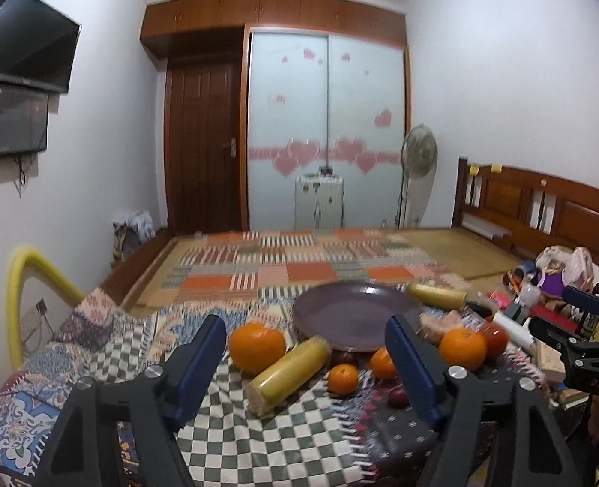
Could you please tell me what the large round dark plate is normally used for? Serving or holding food
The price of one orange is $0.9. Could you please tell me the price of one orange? One orange costs $0.9.
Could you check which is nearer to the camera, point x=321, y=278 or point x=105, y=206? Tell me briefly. Looks like point x=321, y=278.
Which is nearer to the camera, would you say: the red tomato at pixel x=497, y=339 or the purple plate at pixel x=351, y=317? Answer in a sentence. The red tomato is the nearer one.
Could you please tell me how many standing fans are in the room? One
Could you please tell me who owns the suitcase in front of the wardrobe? I'm afraid the photo can't show who owns the suitcase.
